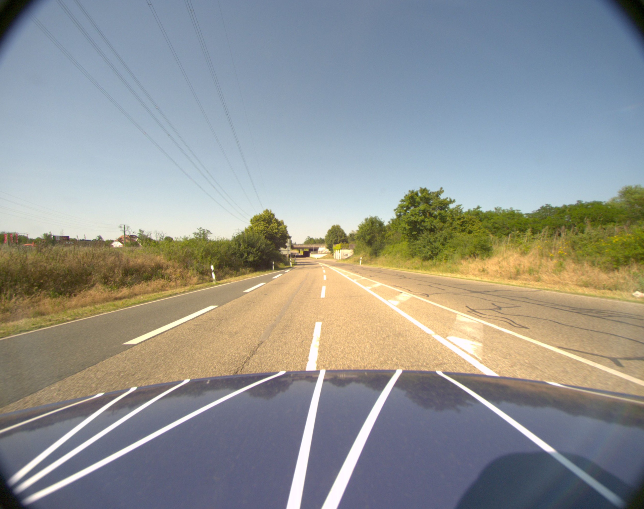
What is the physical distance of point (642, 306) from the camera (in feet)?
20.8

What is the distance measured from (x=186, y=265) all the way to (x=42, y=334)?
10.8 metres

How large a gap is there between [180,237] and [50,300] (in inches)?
453

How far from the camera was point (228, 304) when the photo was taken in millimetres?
8147

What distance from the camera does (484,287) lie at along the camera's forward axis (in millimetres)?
10156

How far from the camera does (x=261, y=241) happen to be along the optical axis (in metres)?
24.5

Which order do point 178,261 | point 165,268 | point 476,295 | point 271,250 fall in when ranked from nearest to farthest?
point 476,295 → point 165,268 → point 178,261 → point 271,250

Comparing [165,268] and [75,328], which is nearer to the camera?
[75,328]

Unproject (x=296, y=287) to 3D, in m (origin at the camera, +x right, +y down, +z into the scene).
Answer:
(-1.37, 1.58, 11.61)

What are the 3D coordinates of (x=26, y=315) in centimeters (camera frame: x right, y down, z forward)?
(-936, 182, 712)

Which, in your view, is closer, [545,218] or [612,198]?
[545,218]

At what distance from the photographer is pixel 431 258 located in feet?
71.2

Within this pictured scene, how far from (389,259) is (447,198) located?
10.6 metres

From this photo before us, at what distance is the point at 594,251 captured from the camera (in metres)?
10.4

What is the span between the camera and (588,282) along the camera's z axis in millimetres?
9110

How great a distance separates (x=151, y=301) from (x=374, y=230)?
38.4 m

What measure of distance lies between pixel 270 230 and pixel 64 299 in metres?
24.2

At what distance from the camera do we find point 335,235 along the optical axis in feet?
246

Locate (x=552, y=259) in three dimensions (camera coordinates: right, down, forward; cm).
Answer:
(1183, 13, 1168)

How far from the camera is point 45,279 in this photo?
28.7 ft

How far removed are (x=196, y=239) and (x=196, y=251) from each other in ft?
3.68

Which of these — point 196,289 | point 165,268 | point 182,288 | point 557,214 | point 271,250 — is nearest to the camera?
point 196,289

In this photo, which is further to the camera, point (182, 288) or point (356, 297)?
point (182, 288)
